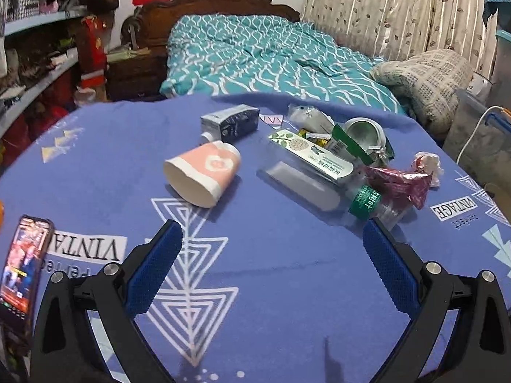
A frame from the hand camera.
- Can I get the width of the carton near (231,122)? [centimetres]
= 6.1
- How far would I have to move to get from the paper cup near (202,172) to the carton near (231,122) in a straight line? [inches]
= 5.6
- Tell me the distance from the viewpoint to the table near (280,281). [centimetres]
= 20.0
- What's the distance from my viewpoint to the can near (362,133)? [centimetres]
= 28.4
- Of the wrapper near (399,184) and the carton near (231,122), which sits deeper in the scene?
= carton
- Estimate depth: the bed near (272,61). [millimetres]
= 1095
